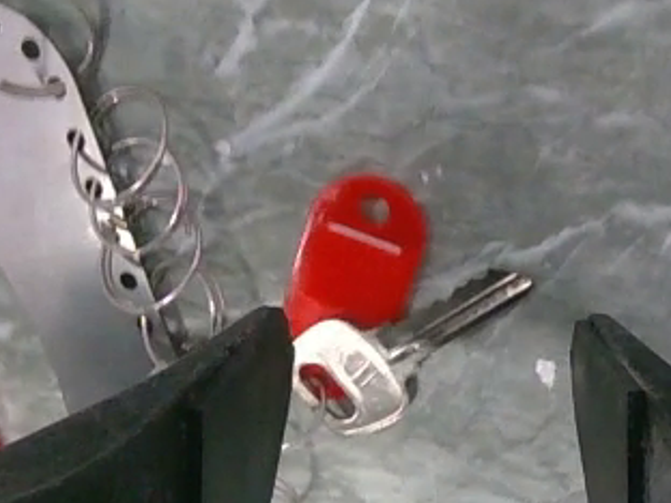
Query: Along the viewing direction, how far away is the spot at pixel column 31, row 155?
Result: Somewhere near 7 inches.
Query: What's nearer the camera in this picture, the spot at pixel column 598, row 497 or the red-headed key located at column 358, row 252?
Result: The spot at pixel column 598, row 497 sits closer.
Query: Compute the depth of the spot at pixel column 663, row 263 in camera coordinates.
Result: Somewhere near 5 inches.
